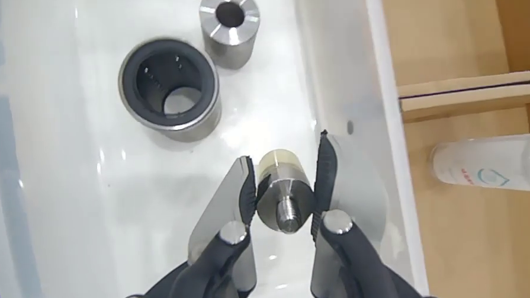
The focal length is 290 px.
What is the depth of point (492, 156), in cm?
19.8
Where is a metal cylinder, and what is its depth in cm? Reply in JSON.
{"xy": [230, 18], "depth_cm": 18.0}
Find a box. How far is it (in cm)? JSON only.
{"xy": [504, 9], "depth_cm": 27.9}
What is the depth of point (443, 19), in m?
0.27
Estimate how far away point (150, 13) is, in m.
0.21
